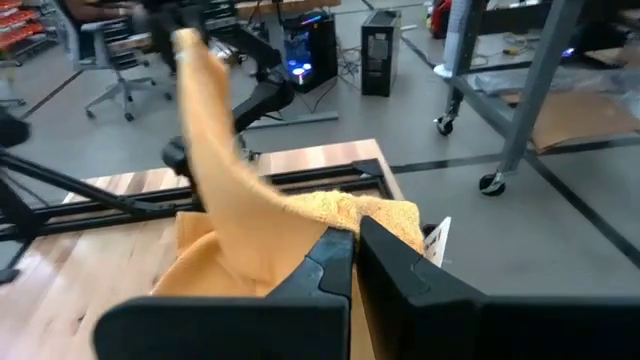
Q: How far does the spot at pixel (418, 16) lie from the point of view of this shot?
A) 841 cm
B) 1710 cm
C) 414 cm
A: C) 414 cm
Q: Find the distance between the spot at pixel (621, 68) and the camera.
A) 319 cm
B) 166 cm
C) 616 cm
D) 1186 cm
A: B) 166 cm
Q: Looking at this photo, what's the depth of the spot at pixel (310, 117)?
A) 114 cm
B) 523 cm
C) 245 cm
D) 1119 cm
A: C) 245 cm
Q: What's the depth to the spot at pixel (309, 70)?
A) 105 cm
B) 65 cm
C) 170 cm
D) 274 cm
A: D) 274 cm
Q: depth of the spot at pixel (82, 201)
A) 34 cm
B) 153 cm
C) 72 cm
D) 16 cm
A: C) 72 cm
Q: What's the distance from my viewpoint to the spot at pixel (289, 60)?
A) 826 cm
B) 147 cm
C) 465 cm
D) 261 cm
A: D) 261 cm
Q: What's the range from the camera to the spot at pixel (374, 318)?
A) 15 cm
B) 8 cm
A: B) 8 cm
